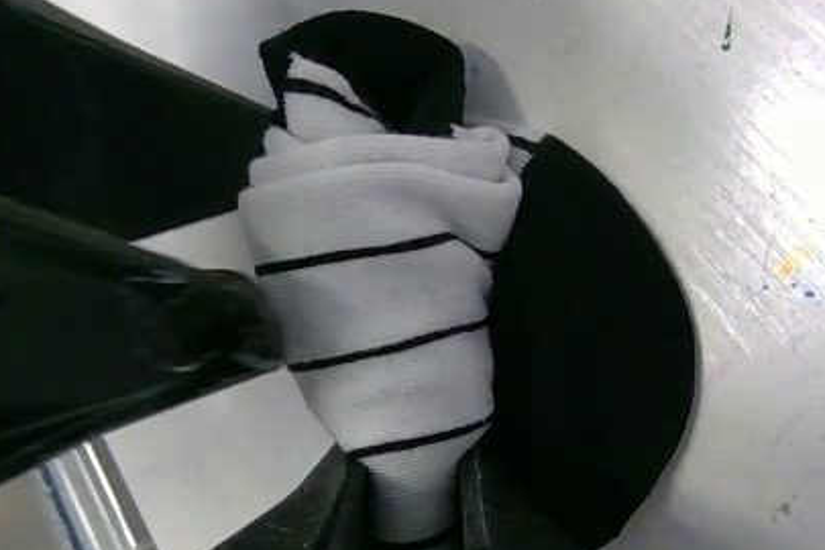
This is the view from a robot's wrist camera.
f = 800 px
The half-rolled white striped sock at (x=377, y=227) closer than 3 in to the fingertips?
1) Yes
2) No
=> 1
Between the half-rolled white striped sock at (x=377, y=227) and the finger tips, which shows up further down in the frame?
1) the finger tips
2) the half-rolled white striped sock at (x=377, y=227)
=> 1
